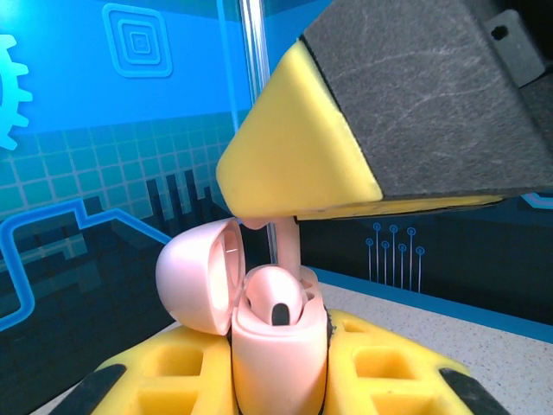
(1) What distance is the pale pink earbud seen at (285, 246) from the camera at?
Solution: 8.5 cm
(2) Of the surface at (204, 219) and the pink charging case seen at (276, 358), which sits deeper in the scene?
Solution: the surface at (204, 219)
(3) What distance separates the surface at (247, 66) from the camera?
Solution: 78.2 cm
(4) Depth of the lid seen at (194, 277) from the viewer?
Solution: 6.5 cm
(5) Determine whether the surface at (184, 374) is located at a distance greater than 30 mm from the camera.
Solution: yes
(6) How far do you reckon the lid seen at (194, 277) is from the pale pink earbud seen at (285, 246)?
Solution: 2.7 cm
